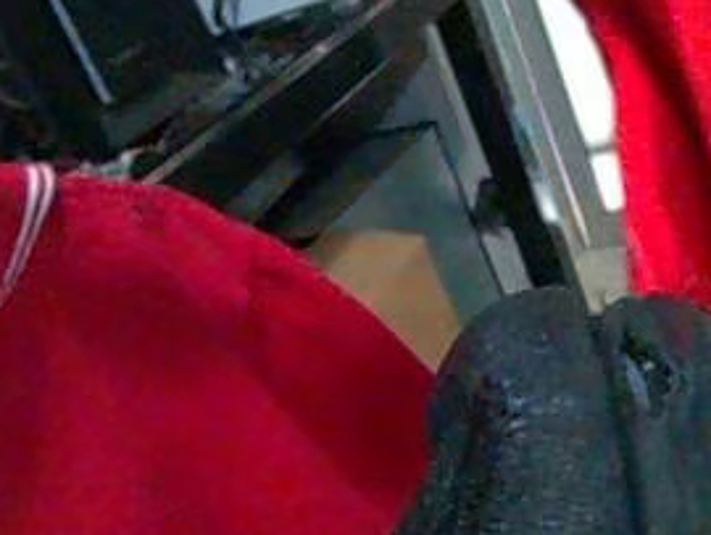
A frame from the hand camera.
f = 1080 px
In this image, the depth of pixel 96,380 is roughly 345 mm.
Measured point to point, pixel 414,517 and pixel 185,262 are 322 mm apart.
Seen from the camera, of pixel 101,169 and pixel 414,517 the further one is pixel 101,169.
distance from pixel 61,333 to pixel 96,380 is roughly 19 mm
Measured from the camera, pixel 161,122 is 960 mm away.
